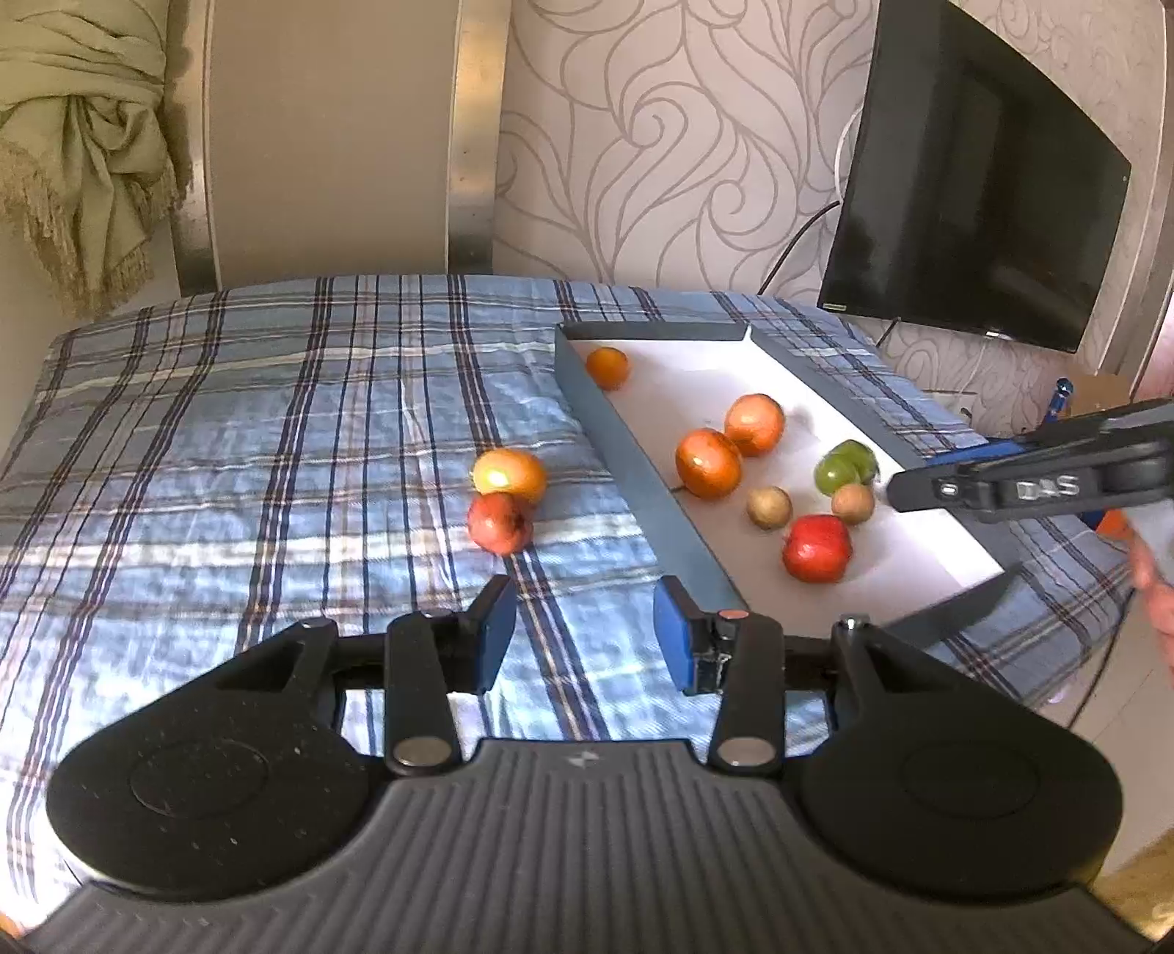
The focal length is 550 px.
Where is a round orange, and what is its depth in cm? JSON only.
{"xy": [508, 475], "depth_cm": 27.6}
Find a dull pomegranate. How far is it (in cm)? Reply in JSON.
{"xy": [501, 523], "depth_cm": 25.1}
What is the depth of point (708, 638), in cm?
10.3
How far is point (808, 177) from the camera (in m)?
0.678
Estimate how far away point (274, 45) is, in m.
0.388
